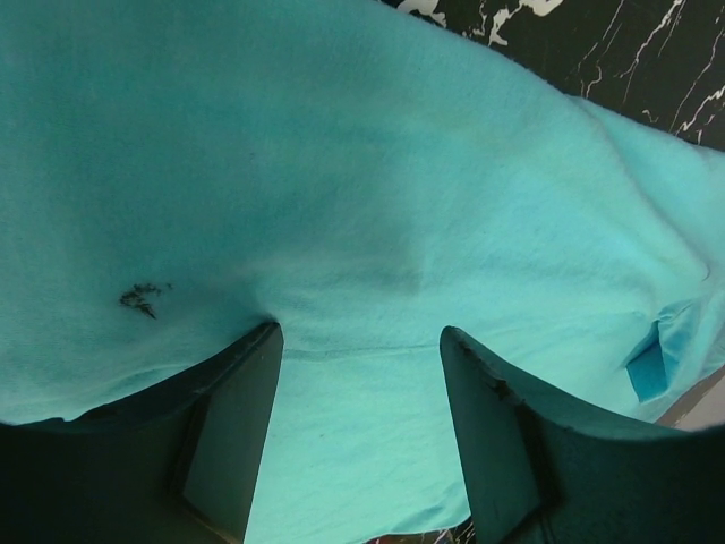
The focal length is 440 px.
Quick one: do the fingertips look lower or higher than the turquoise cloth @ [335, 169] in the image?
Lower.
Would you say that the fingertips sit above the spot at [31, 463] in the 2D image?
Yes.
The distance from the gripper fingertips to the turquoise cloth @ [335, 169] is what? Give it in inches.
Around 2.2 inches.
